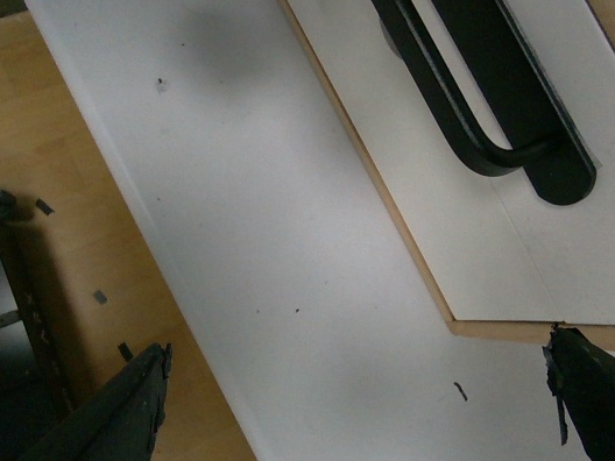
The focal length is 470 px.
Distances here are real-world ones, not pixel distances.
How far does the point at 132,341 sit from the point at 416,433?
78.0 cm

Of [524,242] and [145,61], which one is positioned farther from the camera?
[145,61]

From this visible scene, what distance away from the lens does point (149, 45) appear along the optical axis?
1.092 feet

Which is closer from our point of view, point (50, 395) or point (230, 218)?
point (230, 218)

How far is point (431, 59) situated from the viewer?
0.183 meters

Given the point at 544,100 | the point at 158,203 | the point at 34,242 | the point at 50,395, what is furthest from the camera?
the point at 34,242

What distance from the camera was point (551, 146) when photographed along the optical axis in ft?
0.568

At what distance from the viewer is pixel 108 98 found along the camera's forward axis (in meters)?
0.320

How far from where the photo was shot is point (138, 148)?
317 mm

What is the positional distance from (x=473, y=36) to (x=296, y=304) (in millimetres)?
200

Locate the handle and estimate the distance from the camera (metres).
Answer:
[440,83], 0.182 metres

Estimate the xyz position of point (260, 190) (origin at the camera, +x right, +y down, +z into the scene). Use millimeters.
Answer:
(-34, -28, 330)

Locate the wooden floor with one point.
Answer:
[44,108]

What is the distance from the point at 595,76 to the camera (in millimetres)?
152

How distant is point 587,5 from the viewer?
5.75 inches

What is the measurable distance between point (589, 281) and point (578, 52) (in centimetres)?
8.9

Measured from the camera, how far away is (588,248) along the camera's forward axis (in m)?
0.181

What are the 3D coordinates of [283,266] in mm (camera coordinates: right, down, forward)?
(-17, 25, 323)

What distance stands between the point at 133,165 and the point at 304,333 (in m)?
0.163
